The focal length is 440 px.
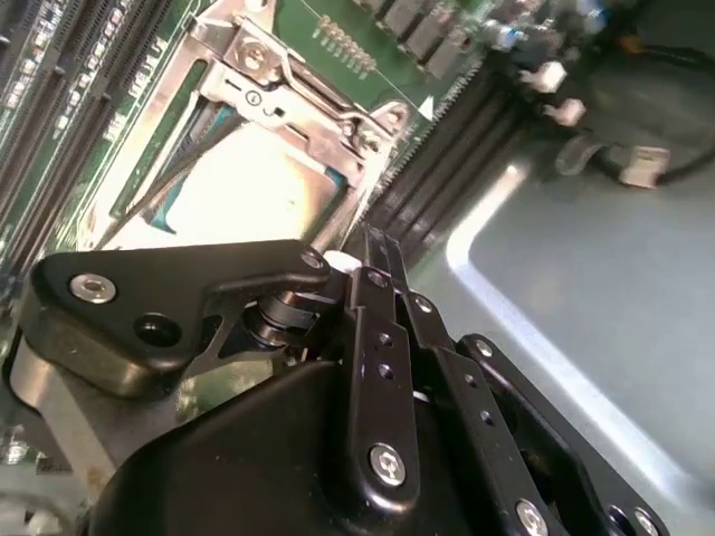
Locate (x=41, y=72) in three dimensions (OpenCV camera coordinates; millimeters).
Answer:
(-72, -45, 100)

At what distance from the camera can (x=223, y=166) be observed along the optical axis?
5.01 inches

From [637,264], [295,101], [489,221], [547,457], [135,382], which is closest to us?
[135,382]

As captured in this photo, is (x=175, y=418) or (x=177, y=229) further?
(x=177, y=229)

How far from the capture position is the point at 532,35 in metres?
0.149

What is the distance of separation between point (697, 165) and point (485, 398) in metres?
0.108

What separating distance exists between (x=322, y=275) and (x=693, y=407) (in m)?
0.113

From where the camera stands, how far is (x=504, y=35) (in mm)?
141

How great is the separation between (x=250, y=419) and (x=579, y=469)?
0.064 m

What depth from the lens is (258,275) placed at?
0.094 m

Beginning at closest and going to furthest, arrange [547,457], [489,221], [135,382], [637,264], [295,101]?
[135,382], [547,457], [295,101], [637,264], [489,221]

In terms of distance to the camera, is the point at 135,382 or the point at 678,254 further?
the point at 678,254

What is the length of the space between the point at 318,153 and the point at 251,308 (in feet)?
0.190

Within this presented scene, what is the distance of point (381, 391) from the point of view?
0.253ft

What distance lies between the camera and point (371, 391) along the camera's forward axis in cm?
7.6

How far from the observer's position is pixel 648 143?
15.2 centimetres

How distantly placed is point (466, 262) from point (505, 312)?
2.9 cm

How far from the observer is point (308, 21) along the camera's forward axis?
0.120 metres

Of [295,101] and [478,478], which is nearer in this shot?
[478,478]

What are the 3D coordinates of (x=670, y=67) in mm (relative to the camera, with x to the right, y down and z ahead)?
(109, -69, 152)

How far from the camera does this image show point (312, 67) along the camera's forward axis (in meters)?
0.127

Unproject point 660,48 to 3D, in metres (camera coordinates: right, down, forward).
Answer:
(0.105, -0.075, 0.151)

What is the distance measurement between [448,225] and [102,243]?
13.1cm
